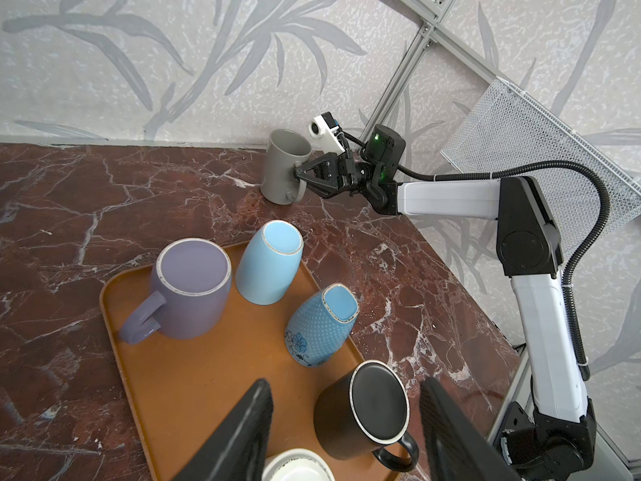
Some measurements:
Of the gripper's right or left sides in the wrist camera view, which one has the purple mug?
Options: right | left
left
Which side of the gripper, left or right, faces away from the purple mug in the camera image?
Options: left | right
right
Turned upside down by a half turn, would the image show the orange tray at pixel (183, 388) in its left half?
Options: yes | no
no
